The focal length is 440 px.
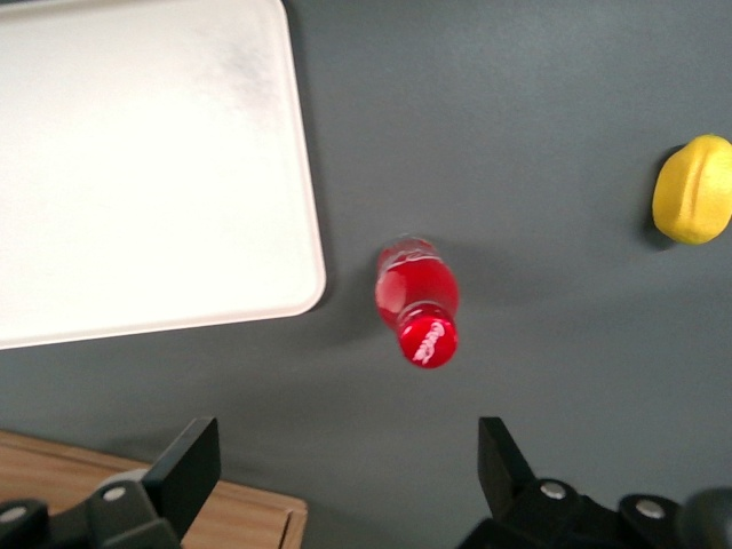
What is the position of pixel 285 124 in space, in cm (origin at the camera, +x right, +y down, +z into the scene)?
(-6.9, -12.1, 35.3)

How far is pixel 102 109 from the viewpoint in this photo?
0.351 m

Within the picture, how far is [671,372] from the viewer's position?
397 millimetres

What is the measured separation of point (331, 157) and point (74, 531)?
0.307m

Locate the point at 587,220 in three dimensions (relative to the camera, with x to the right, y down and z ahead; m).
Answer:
(0.181, -0.046, 0.368)

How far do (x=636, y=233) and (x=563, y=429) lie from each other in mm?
189

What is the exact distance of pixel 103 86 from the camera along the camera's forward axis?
34.8cm

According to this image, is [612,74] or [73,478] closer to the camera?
[612,74]

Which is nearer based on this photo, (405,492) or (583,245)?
(583,245)

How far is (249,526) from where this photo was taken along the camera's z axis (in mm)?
380

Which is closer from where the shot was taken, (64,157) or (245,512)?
(64,157)

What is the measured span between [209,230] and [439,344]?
24.9cm

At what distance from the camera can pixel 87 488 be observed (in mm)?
379

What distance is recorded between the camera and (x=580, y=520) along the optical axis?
8.8 centimetres

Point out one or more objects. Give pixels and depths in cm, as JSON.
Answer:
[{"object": "lemon", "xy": [693, 191], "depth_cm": 32.3}, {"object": "bottle", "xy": [416, 299], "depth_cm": 22.8}]

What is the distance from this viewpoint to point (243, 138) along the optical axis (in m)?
0.355

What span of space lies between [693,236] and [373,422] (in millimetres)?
305

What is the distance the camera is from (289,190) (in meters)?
0.364
